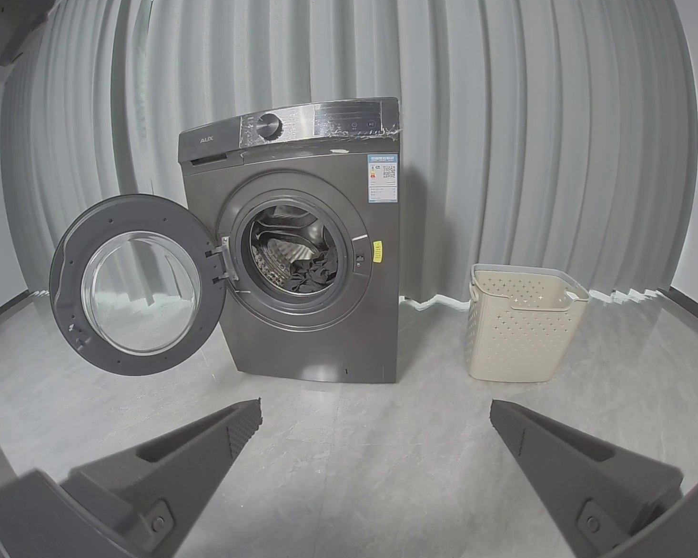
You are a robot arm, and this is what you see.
Operator: depth check: the point at (510, 216) vs the point at (573, 301), which is farther
Robot: the point at (510, 216)
Operator: What's the range from the camera to the point at (452, 83)?
Robot: 852 mm
Operator: Estimate the real-world distance between the point at (573, 301) and the point at (161, 351).
Robot: 1165 mm
Operator: If I'm looking through this camera, how far away is the point at (543, 272)?
Robot: 769 mm
Operator: Not the pixel distance, the real one: how far is the point at (543, 272) from the point at (510, 216)?
Robot: 380 mm
Operator: How far off is the point at (161, 351) from whoever took this picture?
Robot: 557 mm
Operator: Give me the range from the camera to the point at (198, 205).
Robot: 626 mm
Operator: what's the real distance the point at (198, 205) to the point at (407, 434)
Robot: 873 mm
